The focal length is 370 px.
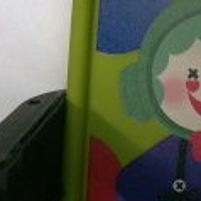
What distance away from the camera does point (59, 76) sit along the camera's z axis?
10.8cm

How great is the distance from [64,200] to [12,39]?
52mm

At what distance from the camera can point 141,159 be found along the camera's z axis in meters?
0.08

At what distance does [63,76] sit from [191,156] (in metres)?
0.05

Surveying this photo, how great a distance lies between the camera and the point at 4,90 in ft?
0.36

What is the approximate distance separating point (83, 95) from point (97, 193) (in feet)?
0.07

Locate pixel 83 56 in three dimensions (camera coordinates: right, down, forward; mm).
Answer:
(-3, -10, 85)

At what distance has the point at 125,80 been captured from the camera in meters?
0.08

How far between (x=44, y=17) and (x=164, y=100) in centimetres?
4.9

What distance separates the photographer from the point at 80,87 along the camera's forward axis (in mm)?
84

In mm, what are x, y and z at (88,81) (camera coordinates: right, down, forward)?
(-2, -4, 85)

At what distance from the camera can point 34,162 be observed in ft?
0.23

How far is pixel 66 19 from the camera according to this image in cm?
10.9

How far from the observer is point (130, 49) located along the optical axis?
0.08 meters

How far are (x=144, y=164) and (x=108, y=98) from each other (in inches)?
0.65

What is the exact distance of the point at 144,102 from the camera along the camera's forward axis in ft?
0.27

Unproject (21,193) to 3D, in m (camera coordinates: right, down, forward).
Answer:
(-0.013, 0.016, 0.067)
